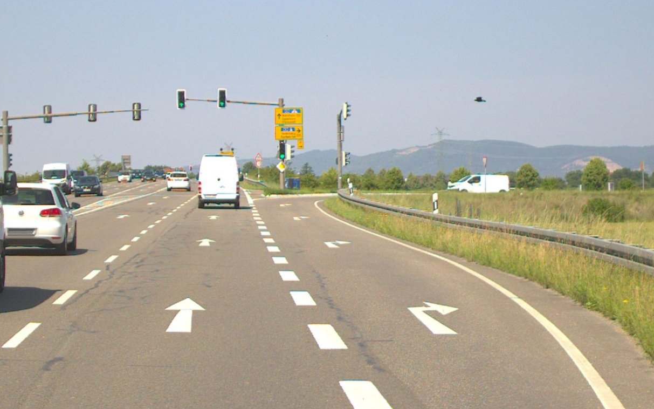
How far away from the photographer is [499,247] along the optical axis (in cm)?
3608

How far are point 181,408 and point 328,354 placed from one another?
414 cm

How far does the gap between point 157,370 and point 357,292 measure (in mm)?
10509

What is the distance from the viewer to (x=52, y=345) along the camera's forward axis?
17058 millimetres

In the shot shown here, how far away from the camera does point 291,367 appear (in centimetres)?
1525

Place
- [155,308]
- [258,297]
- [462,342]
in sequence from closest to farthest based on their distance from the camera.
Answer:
1. [462,342]
2. [155,308]
3. [258,297]

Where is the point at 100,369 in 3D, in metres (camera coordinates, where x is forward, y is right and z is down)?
(14.95, -1.84, 1.33)

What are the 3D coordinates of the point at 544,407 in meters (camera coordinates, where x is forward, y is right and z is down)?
(12.64, 1.49, 1.38)

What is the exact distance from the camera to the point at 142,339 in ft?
58.4

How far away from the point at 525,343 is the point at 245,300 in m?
6.36

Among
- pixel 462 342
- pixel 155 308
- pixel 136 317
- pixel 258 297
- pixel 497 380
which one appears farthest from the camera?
pixel 258 297

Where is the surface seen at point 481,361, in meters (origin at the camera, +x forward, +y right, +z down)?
(15.89, 1.32, 1.34)

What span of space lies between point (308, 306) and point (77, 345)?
18.9 feet

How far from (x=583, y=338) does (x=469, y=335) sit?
44.5 inches

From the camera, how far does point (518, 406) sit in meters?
12.7

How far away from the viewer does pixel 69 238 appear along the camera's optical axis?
120ft

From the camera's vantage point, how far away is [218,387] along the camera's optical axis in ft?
44.9

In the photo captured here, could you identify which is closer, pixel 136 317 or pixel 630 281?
pixel 136 317

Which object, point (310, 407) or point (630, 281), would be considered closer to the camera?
point (310, 407)

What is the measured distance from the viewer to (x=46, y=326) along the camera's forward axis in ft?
62.8

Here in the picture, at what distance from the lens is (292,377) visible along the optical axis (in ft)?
47.7

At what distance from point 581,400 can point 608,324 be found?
23.1ft

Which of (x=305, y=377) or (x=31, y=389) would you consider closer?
(x=31, y=389)
